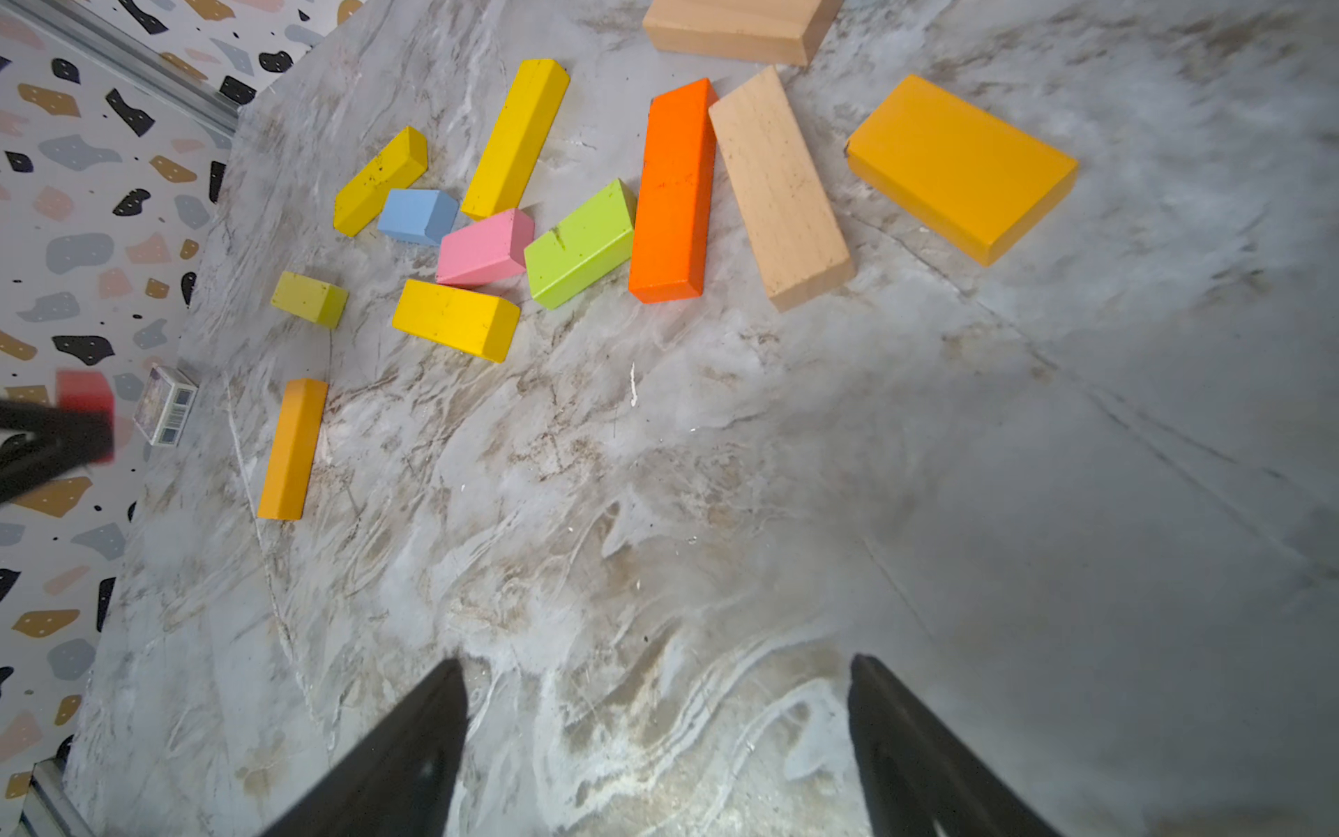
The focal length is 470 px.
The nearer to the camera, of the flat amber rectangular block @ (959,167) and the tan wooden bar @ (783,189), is the flat amber rectangular block.
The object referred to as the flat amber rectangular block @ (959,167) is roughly 61 millimeters long.
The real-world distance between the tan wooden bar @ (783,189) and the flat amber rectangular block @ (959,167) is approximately 54 millimeters.
